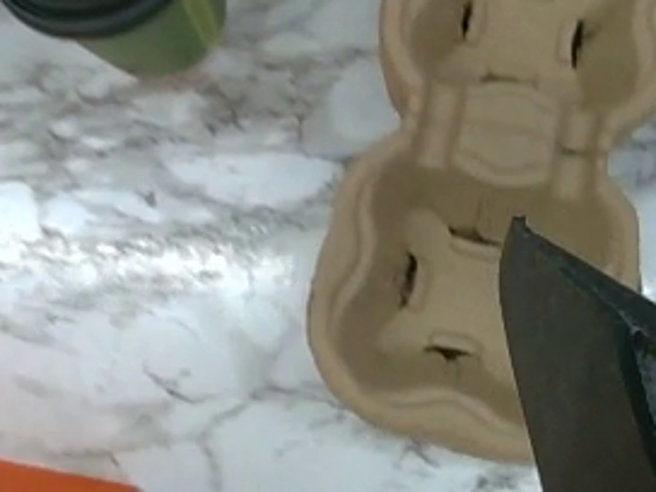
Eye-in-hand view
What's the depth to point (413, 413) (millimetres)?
Approx. 320 mm
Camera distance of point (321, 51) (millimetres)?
Approx. 437 mm
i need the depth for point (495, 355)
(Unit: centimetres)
Approx. 36.1 cm
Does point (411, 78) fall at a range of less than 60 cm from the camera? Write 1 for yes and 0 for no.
1
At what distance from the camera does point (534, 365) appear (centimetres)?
Approx. 13.7 cm
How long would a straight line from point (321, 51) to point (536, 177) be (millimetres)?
Approx. 145 mm
